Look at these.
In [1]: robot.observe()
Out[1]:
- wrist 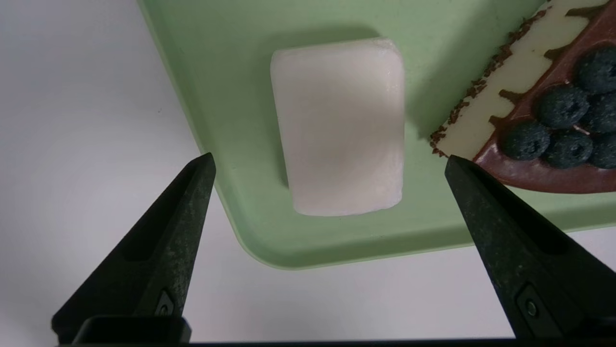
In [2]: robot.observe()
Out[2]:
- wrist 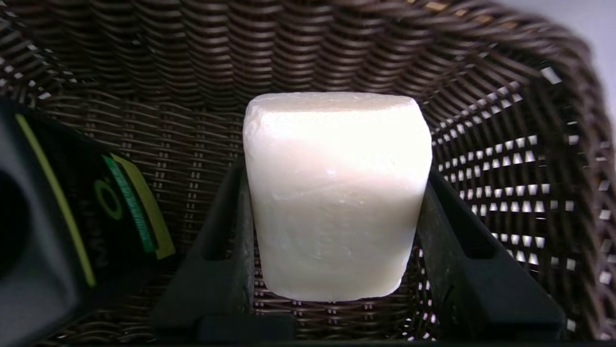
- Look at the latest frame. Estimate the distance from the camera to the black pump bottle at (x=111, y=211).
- Looks like 117 millimetres.
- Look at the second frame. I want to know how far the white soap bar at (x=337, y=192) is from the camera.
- About 109 millimetres from the camera.
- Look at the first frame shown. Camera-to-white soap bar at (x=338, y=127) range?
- It's roughly 143 millimetres from the lens.
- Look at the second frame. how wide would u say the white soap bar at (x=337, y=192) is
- roughly 62 millimetres
